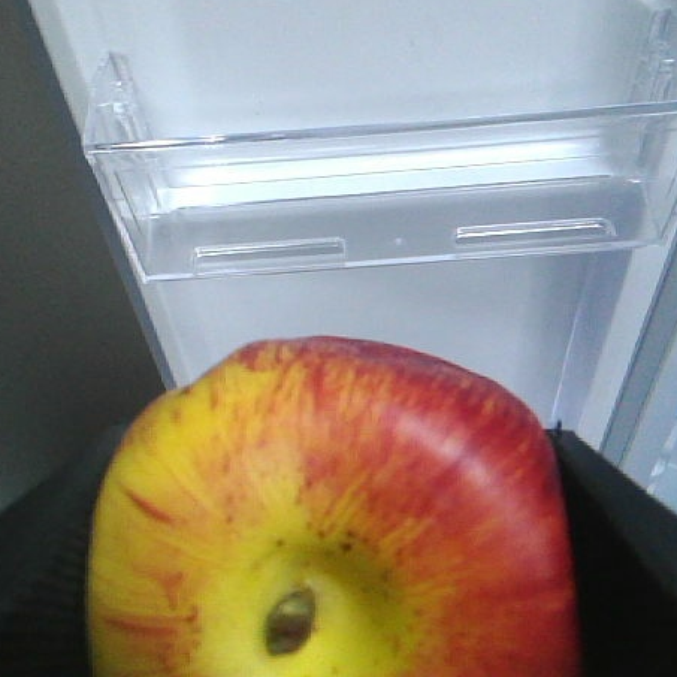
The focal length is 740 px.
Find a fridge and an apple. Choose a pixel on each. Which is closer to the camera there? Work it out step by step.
Fridge: pixel (513, 169), depth ≈ 41.7 cm
Apple: pixel (339, 505), depth ≈ 8.8 cm
Comparison: 8.8 < 41.7
Closer: apple
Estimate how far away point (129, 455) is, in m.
0.094
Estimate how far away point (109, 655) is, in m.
0.087
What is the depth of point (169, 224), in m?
0.410
